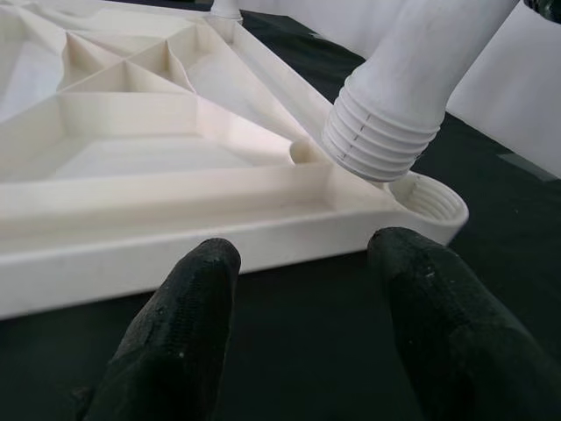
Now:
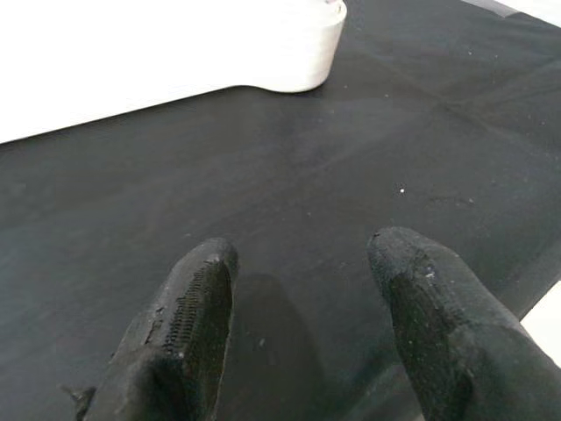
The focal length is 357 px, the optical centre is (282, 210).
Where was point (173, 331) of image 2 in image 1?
on the gripper
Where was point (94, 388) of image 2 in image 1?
on the gripper
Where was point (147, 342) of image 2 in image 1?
on the gripper
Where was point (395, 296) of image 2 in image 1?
on the gripper
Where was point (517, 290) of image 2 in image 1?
out of view
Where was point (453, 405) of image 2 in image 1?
on the gripper
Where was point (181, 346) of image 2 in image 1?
on the gripper
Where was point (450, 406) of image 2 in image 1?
on the gripper
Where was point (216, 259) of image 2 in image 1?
on the gripper
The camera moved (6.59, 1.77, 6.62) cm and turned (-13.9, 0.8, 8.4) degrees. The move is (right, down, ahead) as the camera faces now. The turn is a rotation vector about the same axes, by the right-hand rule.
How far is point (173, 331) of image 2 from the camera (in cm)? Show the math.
Same point in image 1: it moves with the camera, so can't triangulate
Depth ≈ 6.3 cm
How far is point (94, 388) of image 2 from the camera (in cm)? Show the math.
Same point in image 1: it moves with the camera, so can't triangulate
Depth ≈ 9.0 cm
